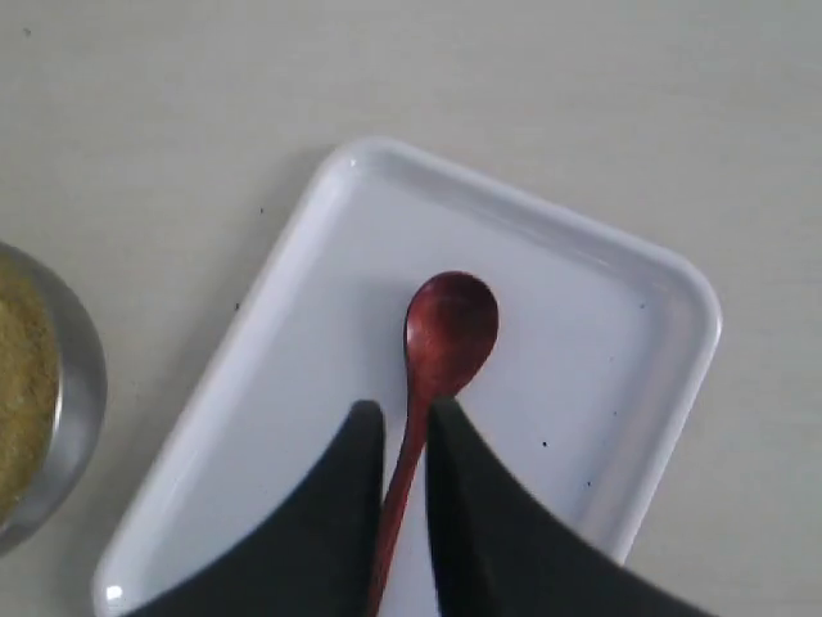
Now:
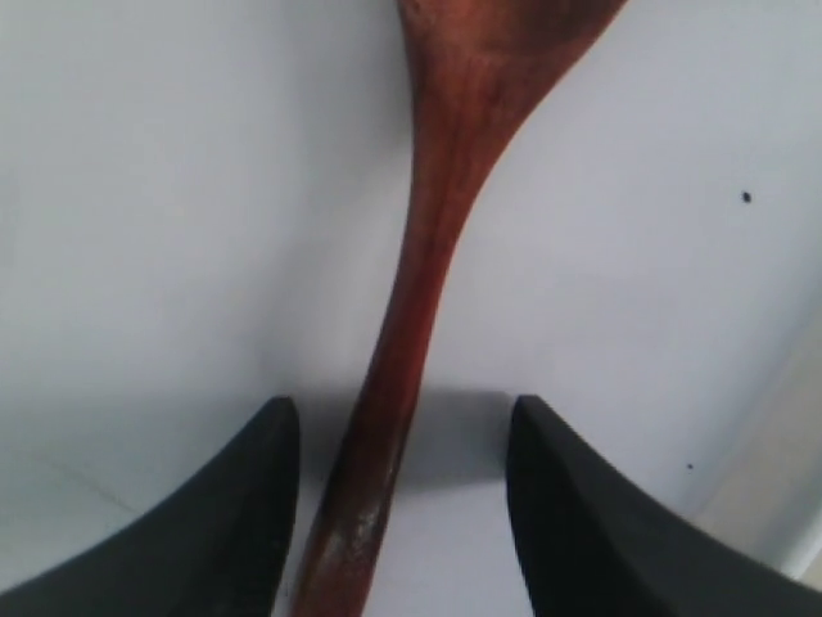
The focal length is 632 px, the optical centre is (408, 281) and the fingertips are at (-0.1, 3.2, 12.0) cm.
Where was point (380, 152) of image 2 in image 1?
[396, 411]
